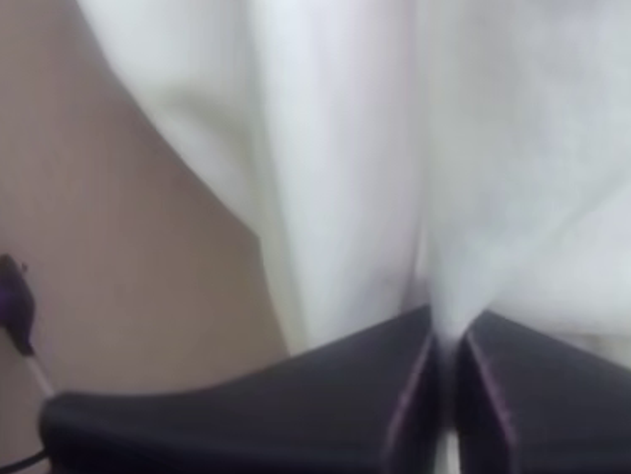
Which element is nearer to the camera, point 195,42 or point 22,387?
point 195,42

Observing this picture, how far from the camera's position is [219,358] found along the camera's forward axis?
9.40 inches

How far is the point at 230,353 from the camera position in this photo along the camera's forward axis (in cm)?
23.4

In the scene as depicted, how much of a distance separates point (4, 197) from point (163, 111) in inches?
8.34

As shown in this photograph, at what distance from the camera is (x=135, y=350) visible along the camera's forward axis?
0.895 feet

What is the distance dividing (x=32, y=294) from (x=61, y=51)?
146mm

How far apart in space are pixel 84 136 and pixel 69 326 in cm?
10.8

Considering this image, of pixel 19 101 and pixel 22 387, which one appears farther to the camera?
pixel 22 387

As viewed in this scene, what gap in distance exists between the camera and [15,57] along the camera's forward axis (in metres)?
0.311

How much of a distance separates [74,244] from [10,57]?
131 mm

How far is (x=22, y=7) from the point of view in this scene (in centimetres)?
30.3

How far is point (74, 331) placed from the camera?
305 mm

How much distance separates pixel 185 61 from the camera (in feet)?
0.608

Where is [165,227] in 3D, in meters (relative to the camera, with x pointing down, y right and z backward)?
(-0.003, -0.065, -0.244)

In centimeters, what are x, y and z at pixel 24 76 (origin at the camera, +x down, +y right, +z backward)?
(-8.7, -18.0, -30.5)

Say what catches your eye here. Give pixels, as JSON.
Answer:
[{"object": "shirt", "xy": [586, 84]}]

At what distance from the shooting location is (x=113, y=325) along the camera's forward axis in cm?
27.9
